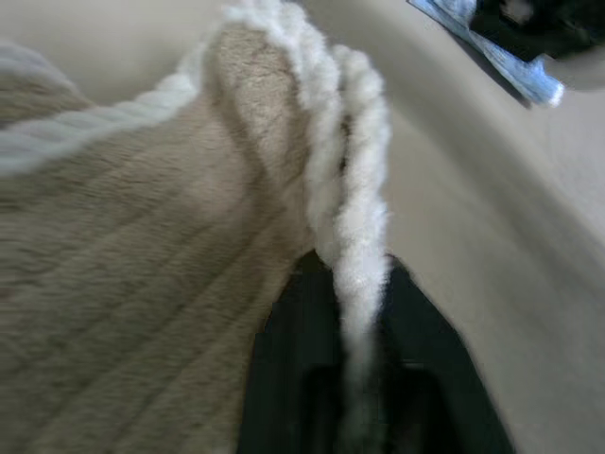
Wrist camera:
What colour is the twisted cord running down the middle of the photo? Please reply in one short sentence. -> The cord is white.
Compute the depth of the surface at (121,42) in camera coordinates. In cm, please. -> Its depth is about 13.6cm.
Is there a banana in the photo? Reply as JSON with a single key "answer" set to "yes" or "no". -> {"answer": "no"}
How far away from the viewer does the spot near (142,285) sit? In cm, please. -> It's about 7.4cm away.
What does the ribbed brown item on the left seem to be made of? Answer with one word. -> Fabric
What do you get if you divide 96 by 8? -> It's 12
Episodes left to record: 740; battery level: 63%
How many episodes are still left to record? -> 740 episodes
